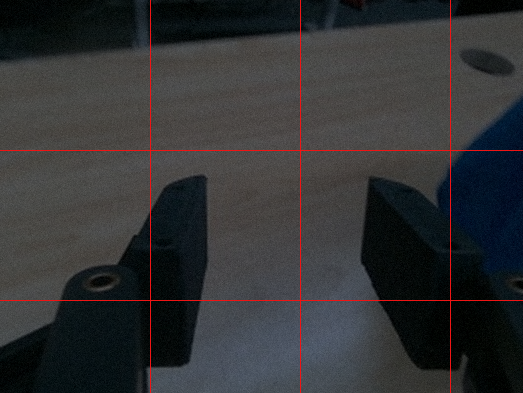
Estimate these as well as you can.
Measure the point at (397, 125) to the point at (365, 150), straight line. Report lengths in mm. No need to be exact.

43

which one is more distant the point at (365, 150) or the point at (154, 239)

point at (365, 150)

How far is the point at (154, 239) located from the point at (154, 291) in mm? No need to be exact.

9

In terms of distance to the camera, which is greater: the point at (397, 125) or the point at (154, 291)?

point at (397, 125)

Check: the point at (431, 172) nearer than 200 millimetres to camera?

No

